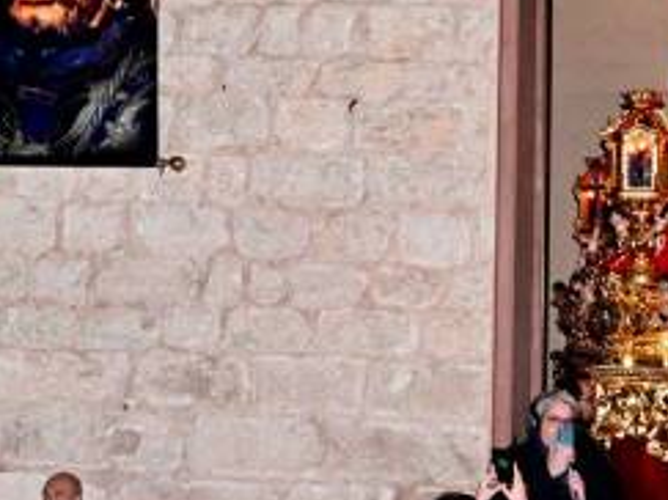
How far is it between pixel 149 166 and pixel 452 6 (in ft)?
5.42

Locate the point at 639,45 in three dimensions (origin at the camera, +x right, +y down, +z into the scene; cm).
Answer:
(281, -188, 1552)

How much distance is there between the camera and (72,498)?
6.98 meters

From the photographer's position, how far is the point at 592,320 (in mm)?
10445

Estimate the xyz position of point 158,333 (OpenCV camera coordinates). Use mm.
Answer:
(-847, 406, 8162)

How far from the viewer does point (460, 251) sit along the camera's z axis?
26.4ft

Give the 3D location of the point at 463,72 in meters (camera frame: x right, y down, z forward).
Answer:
(0.62, -0.85, 8.15)

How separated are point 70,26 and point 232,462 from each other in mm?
2295

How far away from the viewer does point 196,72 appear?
831 cm

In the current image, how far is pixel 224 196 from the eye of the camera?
8213mm

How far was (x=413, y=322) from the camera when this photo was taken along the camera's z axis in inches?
316

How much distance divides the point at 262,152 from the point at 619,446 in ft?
10.4

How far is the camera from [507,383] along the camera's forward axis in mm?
7938

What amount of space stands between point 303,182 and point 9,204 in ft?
4.76

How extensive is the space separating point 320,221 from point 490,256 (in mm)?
839

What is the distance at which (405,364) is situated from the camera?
315 inches

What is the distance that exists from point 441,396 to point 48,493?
196cm

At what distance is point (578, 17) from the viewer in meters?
15.7
